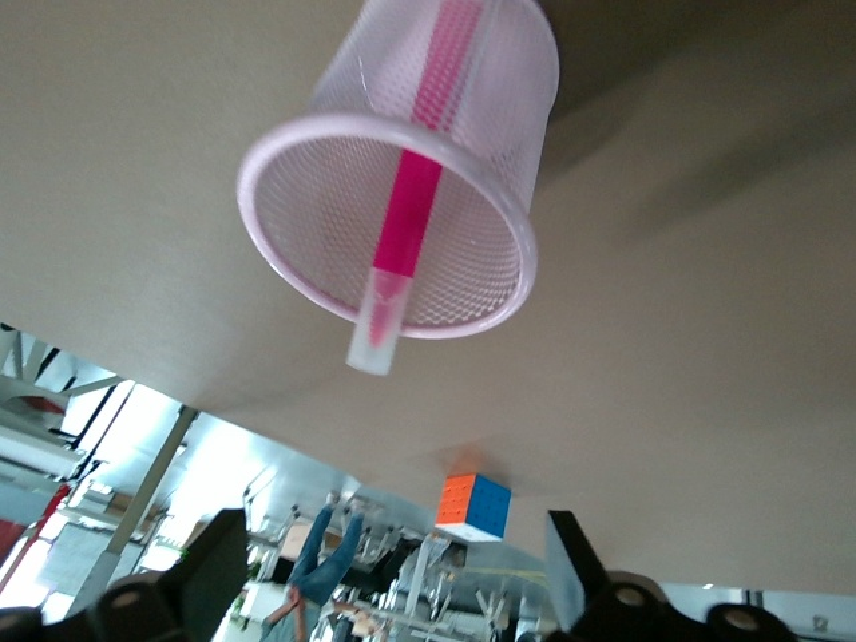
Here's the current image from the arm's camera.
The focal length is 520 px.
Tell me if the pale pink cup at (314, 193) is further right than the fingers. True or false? false
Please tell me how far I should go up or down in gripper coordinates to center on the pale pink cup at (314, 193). 107 mm up
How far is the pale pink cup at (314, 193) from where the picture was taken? 181 mm
